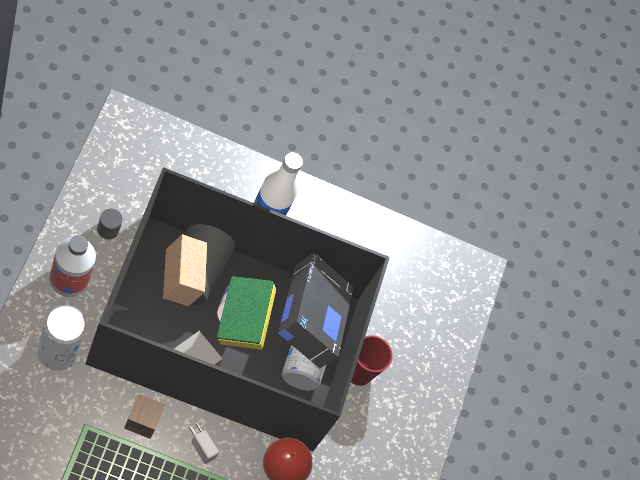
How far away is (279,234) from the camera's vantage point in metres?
2.615

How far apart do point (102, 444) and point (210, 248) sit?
370 millimetres

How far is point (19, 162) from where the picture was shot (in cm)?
350.0

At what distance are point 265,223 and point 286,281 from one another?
15.0 cm

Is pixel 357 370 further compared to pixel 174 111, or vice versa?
pixel 174 111

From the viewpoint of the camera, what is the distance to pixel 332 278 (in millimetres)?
2605

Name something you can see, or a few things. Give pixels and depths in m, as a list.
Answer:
- sponge [246,312]: 2.495 m
- bottle [72,266]: 2.505 m

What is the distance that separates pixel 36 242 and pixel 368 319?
0.574 meters

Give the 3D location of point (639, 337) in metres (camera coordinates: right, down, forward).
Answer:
(0.756, 0.231, 3.711)

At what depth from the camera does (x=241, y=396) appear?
2.478 metres

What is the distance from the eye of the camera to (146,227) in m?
2.682

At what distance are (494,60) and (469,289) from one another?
1301 millimetres

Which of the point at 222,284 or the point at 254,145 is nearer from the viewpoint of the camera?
the point at 222,284

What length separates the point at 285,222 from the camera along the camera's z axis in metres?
2.576

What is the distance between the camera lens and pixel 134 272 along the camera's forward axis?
8.660ft

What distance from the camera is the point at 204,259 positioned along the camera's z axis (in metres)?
2.537

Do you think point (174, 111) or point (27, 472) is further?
point (174, 111)

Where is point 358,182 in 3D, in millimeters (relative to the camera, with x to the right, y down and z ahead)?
(91, -136, 3702)
